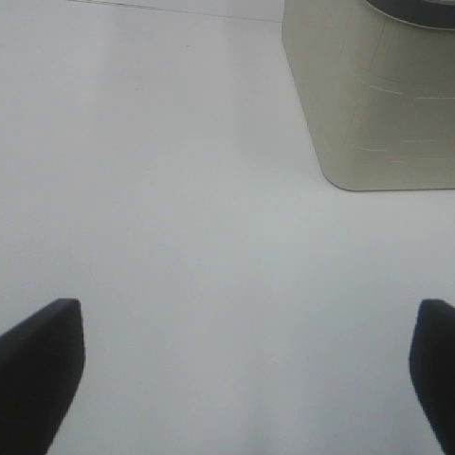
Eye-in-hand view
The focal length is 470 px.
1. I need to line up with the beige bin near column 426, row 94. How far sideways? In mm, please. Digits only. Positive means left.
-146
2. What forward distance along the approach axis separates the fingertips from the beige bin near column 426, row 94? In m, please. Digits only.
0.281
